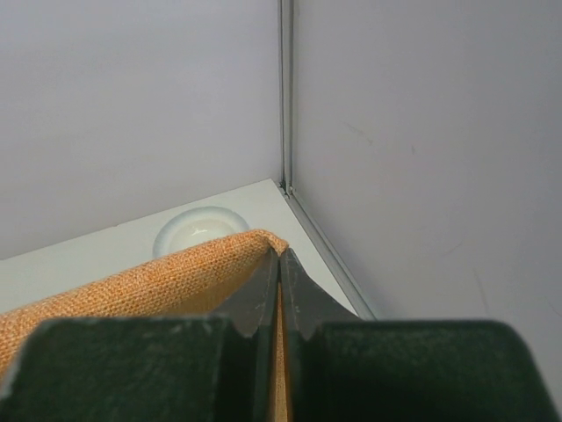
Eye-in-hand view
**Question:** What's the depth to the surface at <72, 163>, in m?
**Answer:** 0.664

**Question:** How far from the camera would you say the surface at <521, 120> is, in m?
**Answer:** 0.312

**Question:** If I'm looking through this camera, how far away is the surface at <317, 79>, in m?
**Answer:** 0.630

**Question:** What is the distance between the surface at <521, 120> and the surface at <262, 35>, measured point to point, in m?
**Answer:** 0.492

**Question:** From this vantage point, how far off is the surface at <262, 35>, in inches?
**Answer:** 25.4

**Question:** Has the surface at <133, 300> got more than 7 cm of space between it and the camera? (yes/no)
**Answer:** yes

